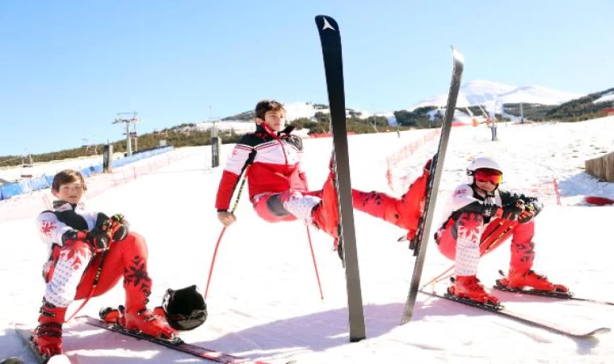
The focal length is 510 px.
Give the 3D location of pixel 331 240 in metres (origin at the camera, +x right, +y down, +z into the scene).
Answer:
(0.39, 0.93, 8.08)

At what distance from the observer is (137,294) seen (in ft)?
11.1

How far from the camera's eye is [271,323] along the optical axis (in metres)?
3.86

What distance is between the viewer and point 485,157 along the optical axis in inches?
164

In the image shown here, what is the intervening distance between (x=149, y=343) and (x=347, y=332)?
4.35 ft

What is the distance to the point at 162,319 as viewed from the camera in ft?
11.4

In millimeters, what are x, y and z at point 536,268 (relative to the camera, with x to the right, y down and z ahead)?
(2394, 899, 5312)

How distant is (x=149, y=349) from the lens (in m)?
3.23

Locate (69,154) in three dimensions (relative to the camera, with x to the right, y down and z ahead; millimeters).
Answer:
(-25201, -2952, 53844)

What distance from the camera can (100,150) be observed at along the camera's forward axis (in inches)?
2124

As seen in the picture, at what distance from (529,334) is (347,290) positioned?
1.18m

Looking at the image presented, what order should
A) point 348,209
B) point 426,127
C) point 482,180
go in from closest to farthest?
point 348,209
point 482,180
point 426,127

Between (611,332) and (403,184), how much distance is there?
15892 millimetres

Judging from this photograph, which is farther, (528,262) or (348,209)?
(528,262)

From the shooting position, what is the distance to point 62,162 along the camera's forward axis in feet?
136

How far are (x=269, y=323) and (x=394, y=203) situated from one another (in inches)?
53.4

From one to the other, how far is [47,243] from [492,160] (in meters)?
3.35

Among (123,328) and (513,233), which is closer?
(123,328)

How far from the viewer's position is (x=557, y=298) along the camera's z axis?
407 centimetres

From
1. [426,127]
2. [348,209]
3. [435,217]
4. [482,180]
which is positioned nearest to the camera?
[348,209]

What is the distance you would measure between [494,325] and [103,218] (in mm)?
2655

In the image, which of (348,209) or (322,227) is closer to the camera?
(348,209)

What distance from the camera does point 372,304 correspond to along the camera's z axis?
13.9 ft
